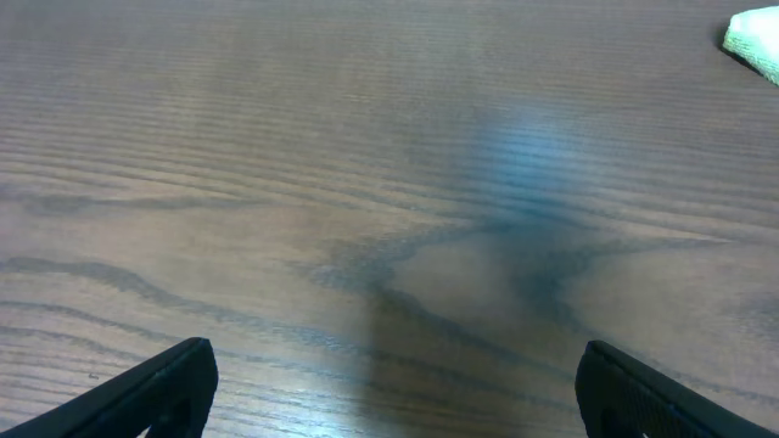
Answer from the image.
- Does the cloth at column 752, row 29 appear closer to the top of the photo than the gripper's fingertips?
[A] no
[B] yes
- [B] yes
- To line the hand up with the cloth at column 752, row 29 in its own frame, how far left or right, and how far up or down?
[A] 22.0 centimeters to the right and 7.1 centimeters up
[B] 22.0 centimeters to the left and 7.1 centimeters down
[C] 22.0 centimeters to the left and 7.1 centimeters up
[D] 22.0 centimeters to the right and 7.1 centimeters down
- [A] 22.0 centimeters to the right and 7.1 centimeters up
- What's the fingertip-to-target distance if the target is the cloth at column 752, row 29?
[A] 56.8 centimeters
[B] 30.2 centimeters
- [B] 30.2 centimeters
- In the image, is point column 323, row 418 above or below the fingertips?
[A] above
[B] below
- [B] below
